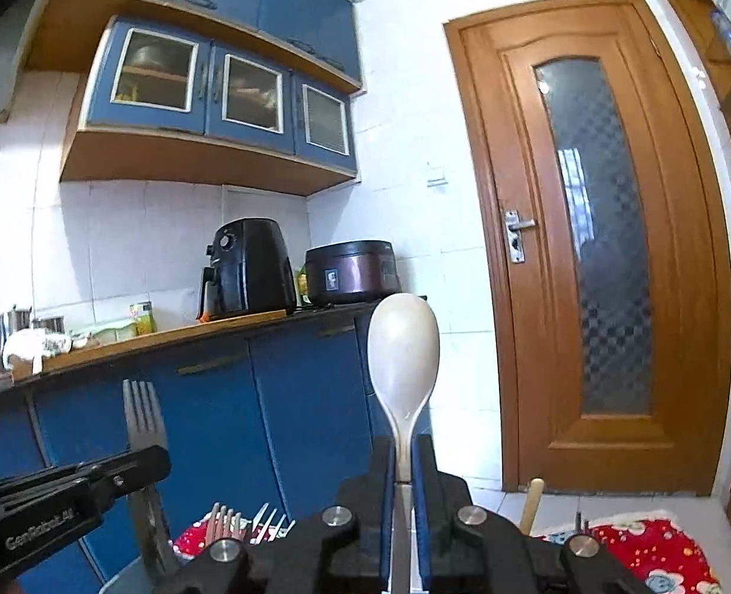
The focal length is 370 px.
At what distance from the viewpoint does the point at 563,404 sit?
1.081m

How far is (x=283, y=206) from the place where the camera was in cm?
153.4

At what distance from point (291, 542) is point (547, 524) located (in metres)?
1.276

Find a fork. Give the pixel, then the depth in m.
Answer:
(143,416), 0.169 m

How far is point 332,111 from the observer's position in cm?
136.8

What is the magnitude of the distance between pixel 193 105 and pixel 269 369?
772mm

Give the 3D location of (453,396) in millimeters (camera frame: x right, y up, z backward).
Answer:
(335, -377, -1321)

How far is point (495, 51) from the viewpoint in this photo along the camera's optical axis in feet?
3.662

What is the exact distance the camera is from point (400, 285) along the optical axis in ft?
4.645

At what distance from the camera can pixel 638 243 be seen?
36.17 inches

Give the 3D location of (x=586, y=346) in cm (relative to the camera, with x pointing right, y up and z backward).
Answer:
(72.7, -14.2, -103.5)

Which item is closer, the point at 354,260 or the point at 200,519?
the point at 200,519

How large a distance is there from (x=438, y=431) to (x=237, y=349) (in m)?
0.964

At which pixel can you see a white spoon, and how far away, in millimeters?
(403, 351), 133 millimeters

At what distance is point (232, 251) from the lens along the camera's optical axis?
0.960 meters

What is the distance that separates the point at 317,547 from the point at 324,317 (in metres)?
0.878

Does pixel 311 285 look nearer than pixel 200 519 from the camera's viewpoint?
No

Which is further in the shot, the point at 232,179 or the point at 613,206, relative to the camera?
the point at 232,179

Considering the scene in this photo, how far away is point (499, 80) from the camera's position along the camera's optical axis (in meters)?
1.125
